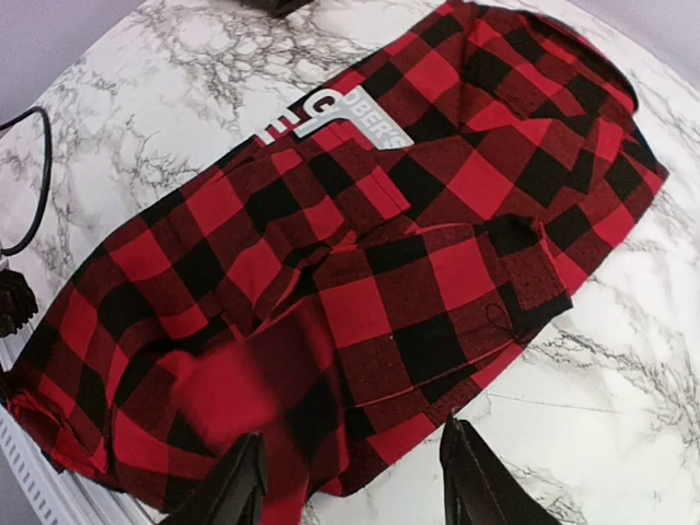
Input: Does pixel (602, 92) appear closer to the camera than pixel (196, 458) in this picture?
Output: No
Input: Camera distance of pixel (509, 252)?
Output: 0.236 meters
Input: what depth is pixel (193, 287) at
Output: 0.261 meters
Input: Which sits in front relative to the camera, pixel (114, 144) or pixel (335, 181)?
Output: Pixel (335, 181)
Input: I'd like the distance from the camera to pixel (108, 294).
Output: 0.229 meters
